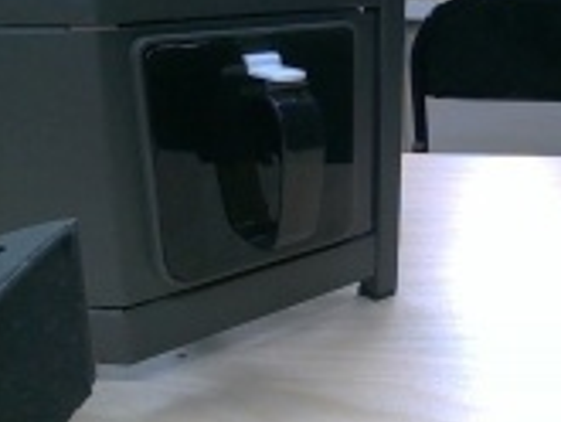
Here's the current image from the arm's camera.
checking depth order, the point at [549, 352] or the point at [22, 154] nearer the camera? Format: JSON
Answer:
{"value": "point at [22, 154]"}
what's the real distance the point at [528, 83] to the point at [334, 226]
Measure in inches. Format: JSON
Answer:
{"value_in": 33.9}
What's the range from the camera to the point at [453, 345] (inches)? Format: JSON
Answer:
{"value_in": 8.5}
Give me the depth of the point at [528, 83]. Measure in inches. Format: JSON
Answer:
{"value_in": 39.3}
